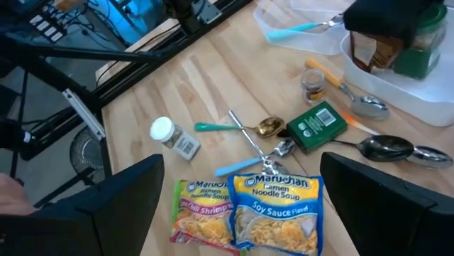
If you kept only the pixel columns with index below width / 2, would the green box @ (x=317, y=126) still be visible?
No
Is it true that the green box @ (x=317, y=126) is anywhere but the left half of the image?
Yes
